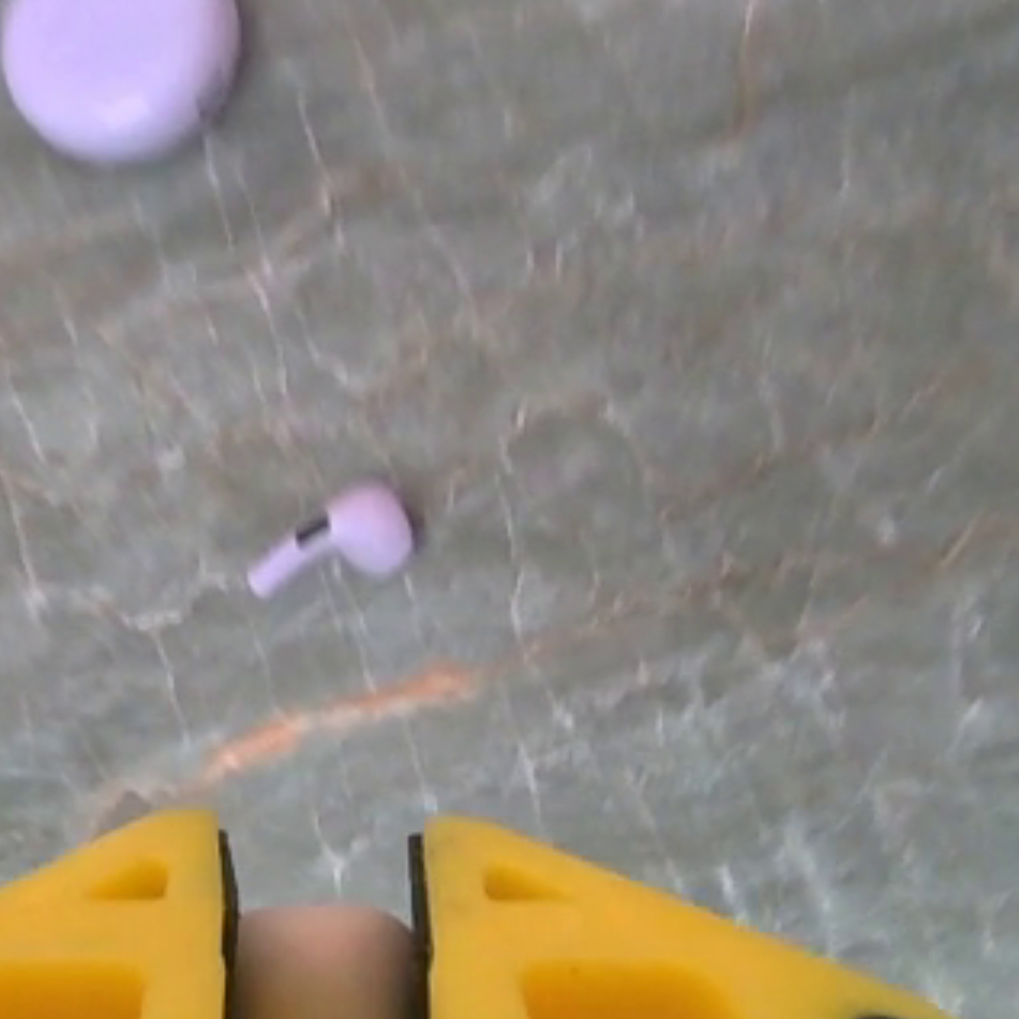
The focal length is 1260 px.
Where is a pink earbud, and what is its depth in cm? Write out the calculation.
Position in the image: (368, 528)
Endpoints: (275, 548), (408, 525)
Apparent size = sqrt((408 - 275)^2 + (548 - 525)^2) = 135 px
Real size: about 2.4 cm
Distance = focal length * real size / apparent size = 1260 * 2.4 / 135 = 22.4 cm
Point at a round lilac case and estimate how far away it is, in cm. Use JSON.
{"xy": [117, 24], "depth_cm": 24.4}
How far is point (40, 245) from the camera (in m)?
0.265
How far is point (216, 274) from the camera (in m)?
0.251
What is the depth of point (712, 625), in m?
0.213
